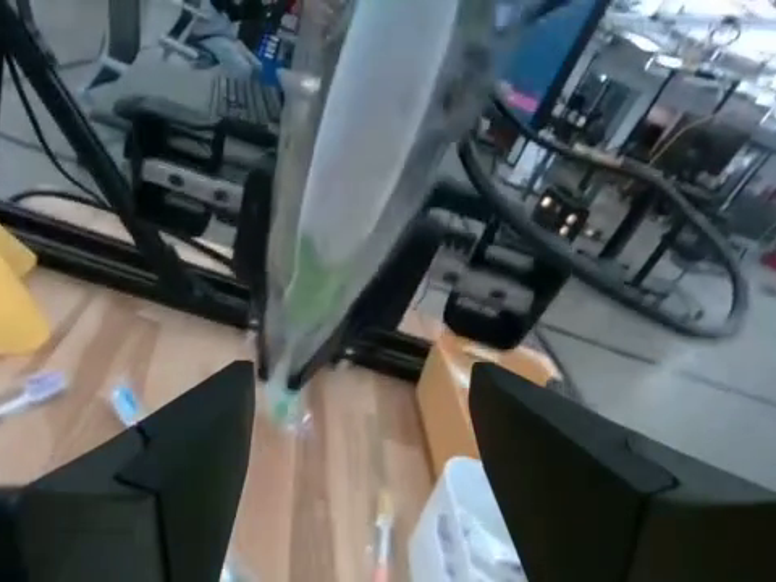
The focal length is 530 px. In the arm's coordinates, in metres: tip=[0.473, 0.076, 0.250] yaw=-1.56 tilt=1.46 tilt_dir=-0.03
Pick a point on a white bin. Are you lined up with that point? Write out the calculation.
White bin: at (434, 555)
Going straight down, the gripper lands: below the image
Gap right in the image ≈ 0.154 m
Gap up in the image ≈ 0.149 m
Image right, in the arm's axes = (cos(yaw), sin(yaw)) = (cos(-1.56), sin(-1.56)) = (0.011, -1.000)
Image up, in the arm's axes = (-sin(yaw), cos(yaw)) = (1.000, 0.011)
Move = gap right · image right + gap up · image up = 0.154 · (0.011, -1.000) + 0.149 · (1.000, 0.011) = (0.151, -0.152) m
Target = tip + move = (0.473, 0.076) + (0.151, -0.152) = (0.624, -0.076) m
Distance to move = √(0.151² + (-0.152)²) = 0.214 m
Lined up (within 0.02 m)? 0.214 ≥ 0.02, so no
